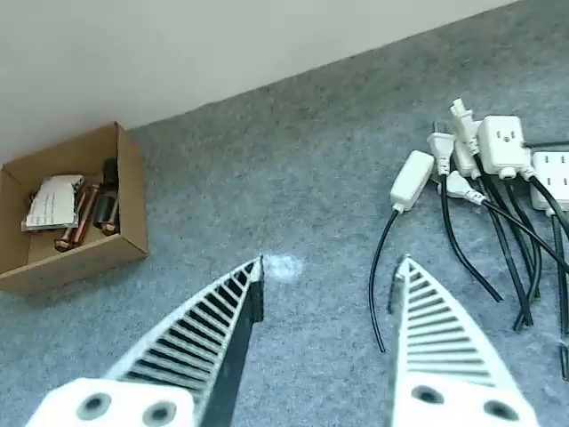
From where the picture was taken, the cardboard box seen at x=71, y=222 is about 0.462m away.
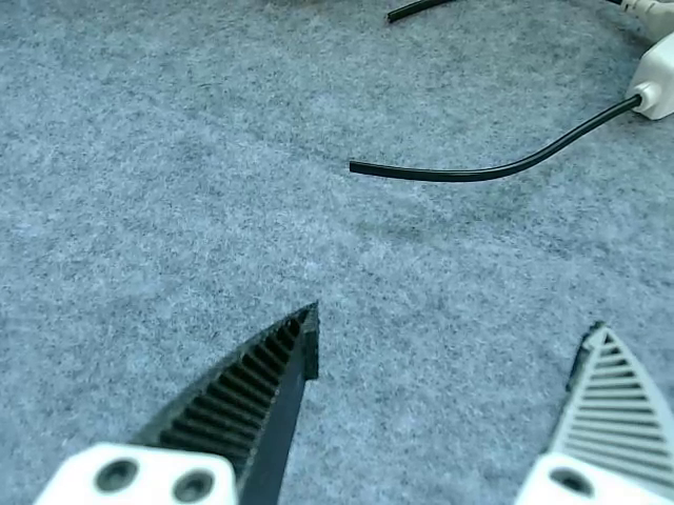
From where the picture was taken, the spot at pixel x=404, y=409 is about 0.185m away.
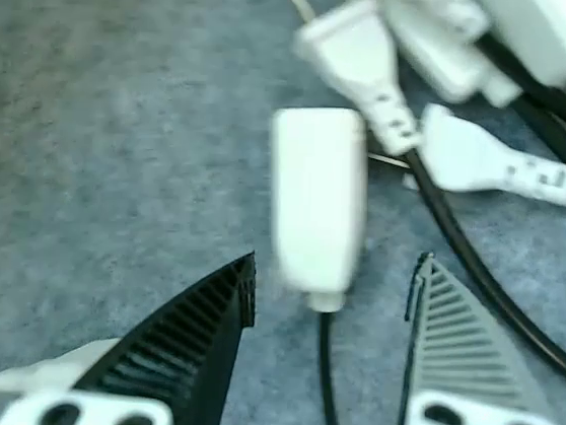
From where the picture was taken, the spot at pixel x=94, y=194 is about 0.187m away.
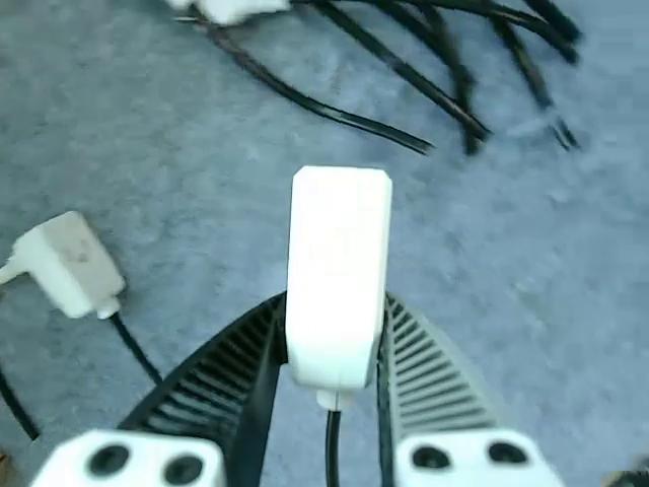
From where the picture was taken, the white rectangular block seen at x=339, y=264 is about 0.111m away.
